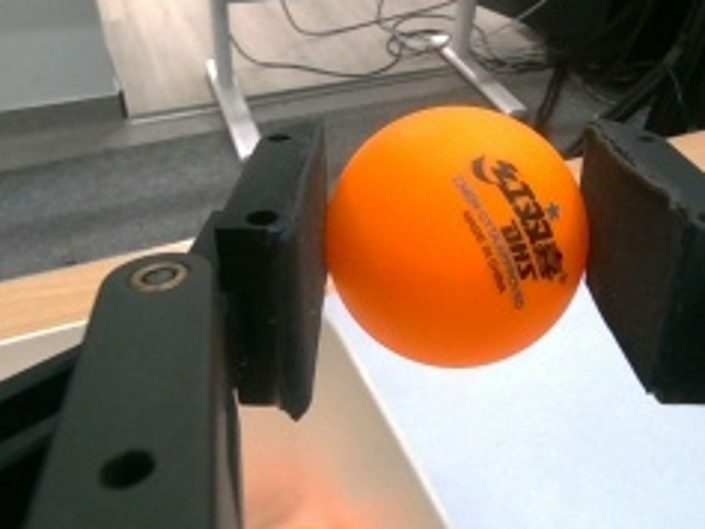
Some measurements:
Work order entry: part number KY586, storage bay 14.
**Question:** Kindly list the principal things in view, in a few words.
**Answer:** Orange ball, black gripper, cables, metal legs, floor

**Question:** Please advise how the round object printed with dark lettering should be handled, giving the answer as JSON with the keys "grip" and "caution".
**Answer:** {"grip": "light, even pressure on opposite sides", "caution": "avoid squeezing hard, as the thin shell may dent or crack, and prevent it from rolling away"}

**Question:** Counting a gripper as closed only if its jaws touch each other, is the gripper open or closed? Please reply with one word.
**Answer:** Open

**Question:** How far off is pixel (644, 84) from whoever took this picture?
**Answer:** 5.2ft

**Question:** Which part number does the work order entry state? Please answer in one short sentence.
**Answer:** The part number stated is KY586.

